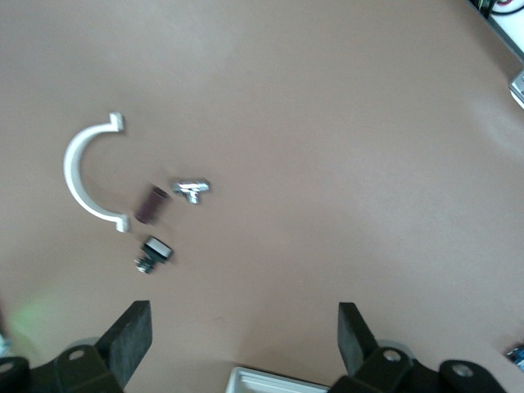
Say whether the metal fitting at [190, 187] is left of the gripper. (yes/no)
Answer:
yes
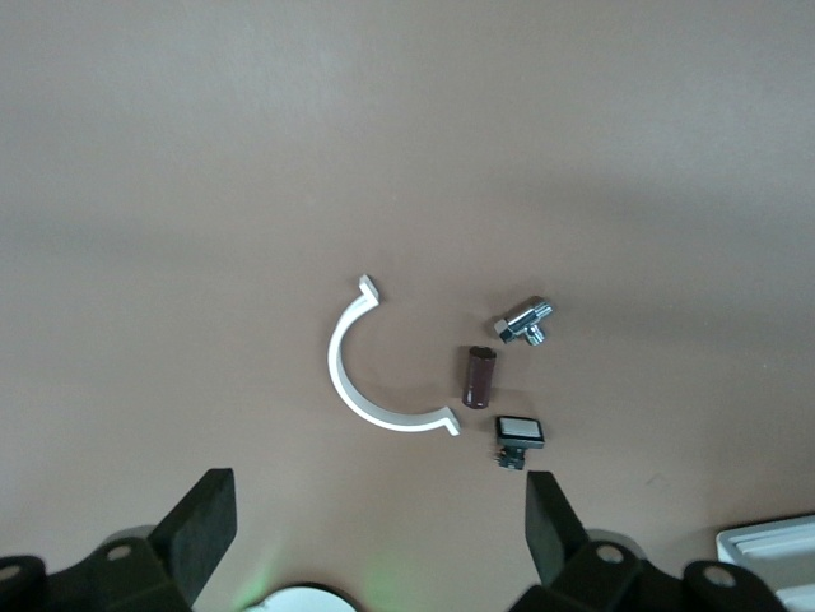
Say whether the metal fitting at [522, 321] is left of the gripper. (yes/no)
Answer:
no
